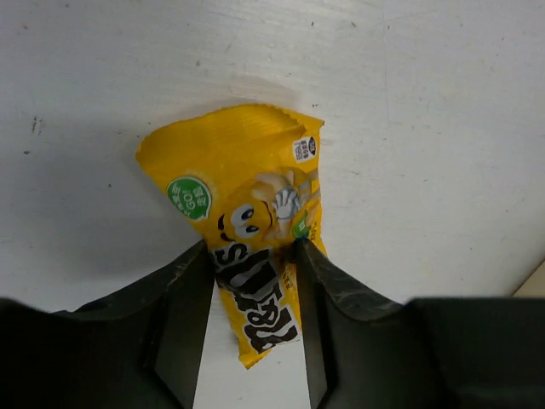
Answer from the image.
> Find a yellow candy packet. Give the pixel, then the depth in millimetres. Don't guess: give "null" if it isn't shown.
(248, 214), 121 mm
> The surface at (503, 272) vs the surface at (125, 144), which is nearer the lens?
the surface at (125, 144)
